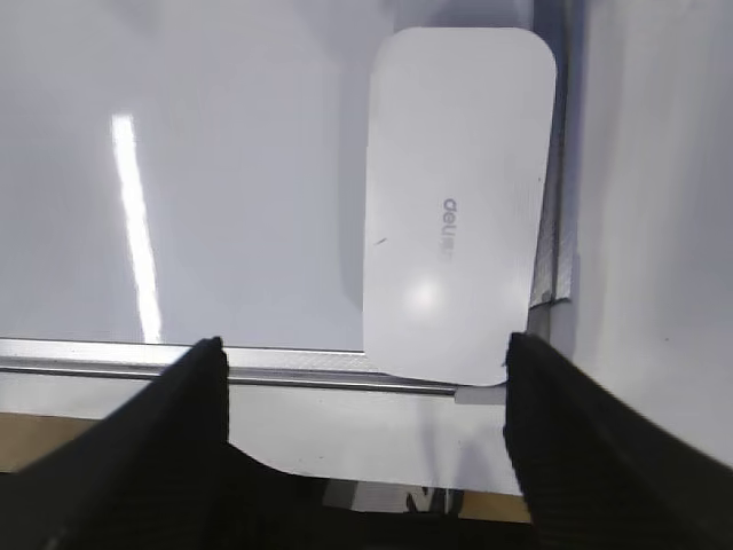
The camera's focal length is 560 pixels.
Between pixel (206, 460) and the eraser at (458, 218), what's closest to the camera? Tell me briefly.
Pixel (206, 460) is closer.
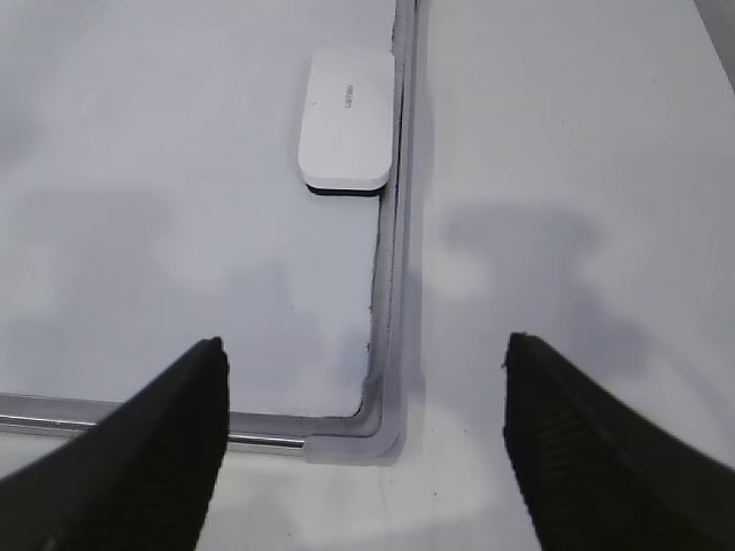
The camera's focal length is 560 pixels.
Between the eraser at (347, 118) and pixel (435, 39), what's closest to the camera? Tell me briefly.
The eraser at (347, 118) is closer.
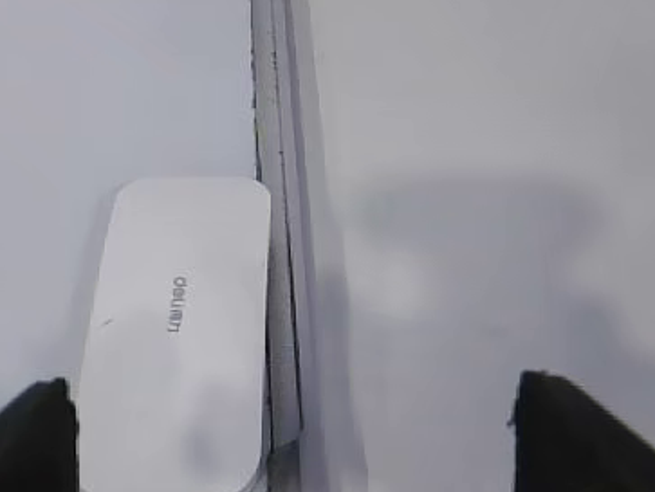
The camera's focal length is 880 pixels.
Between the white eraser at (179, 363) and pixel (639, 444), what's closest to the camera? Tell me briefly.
Pixel (639, 444) is closer.
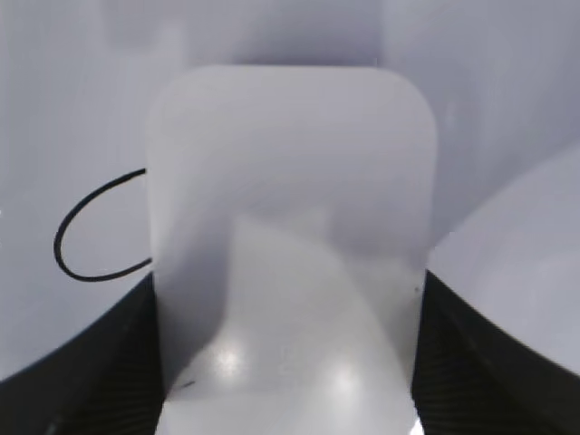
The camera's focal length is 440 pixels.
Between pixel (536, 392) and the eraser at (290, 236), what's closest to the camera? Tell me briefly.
Pixel (536, 392) is closer.
